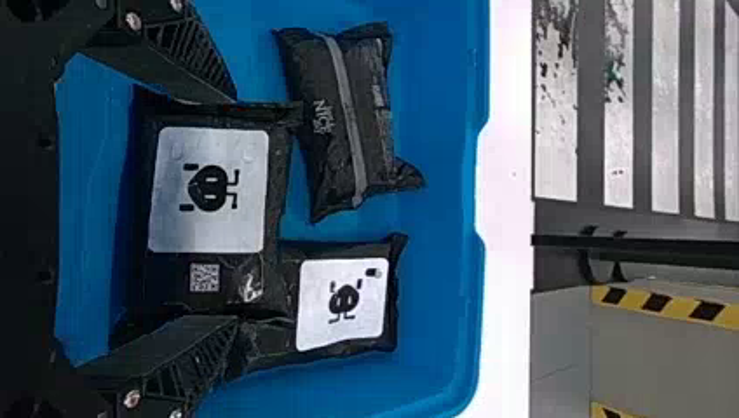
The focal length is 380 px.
distance from camera to the surface at [703, 380] = 169.9 cm
depth at the large labelled package at pixel [210, 190] = 19.9 cm
d(the grey-striped package at pixel [349, 122], the large labelled package at pixel [210, 190]) = 10.0 cm
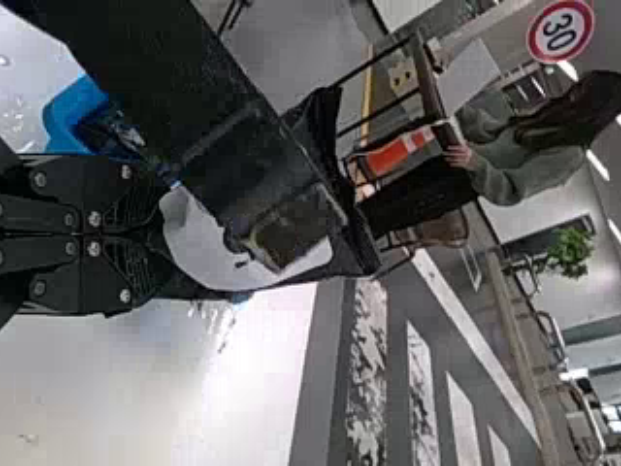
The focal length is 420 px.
distance from camera to the surface at [594, 321] = 677.4 cm
depth at the surface at [554, 144] = 170.0 cm
d(the surface at [414, 414], the surface at [425, 352]) = 73.6 cm
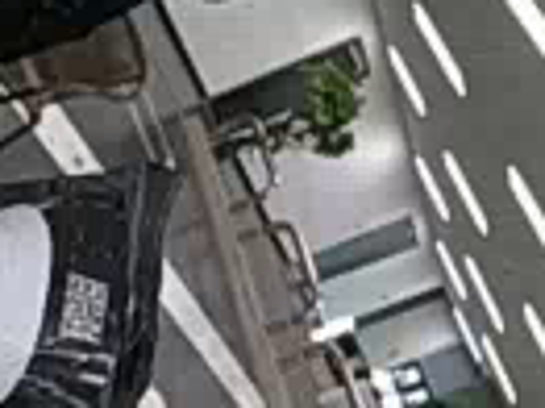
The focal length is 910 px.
distance from camera to the surface at [2, 118] = 364.0 cm
depth at the surface at [501, 339] = 778.3 cm
d(the surface at [289, 306], the surface at [2, 118]) = 449.3 cm
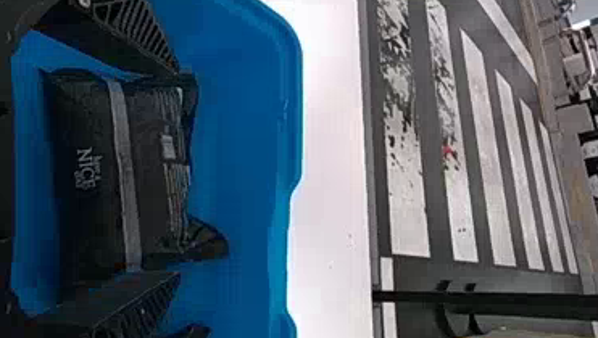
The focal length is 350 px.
distance from camera to the black package at pixel [92, 197] = 18.3 cm
depth at the surface at [376, 26] = 218.2 cm
d(the black package at pixel [92, 197], the surface at [376, 26]) = 227.5 cm
